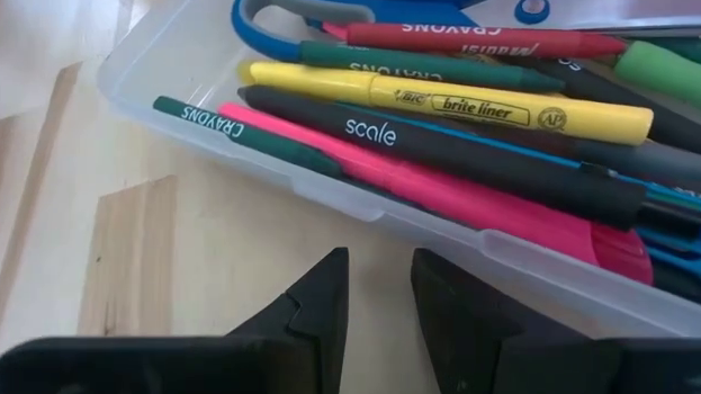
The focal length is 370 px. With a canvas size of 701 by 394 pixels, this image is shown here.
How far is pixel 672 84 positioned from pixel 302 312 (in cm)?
11.2

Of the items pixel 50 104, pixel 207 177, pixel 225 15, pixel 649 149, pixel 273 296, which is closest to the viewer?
pixel 649 149

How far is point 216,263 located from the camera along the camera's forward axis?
0.130m

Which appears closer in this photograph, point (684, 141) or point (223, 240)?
point (684, 141)

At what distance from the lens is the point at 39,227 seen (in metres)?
0.158

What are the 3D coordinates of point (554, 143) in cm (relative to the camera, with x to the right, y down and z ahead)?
(5.3, -1.4, 9.5)

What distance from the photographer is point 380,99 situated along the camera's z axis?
0.349 feet

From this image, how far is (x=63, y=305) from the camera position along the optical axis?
13.7cm

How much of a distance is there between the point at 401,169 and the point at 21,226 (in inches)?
6.84

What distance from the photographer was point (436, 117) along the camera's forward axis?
4.07 inches

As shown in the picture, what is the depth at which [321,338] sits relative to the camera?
2.35 inches

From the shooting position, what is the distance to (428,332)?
0.093m

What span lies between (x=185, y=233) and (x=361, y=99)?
0.277ft

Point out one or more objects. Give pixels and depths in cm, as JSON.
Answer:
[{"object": "yellow highlighter", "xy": [445, 105], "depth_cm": 9.9}, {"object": "pink pen", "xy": [439, 191], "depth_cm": 9.6}, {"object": "dark pen", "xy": [439, 152], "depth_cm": 9.5}]

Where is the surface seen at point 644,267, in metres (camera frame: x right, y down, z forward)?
(0.065, 0.016, 0.081)

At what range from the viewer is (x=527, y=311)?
67 mm

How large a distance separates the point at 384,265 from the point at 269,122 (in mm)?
58

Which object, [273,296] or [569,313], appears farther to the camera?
[273,296]
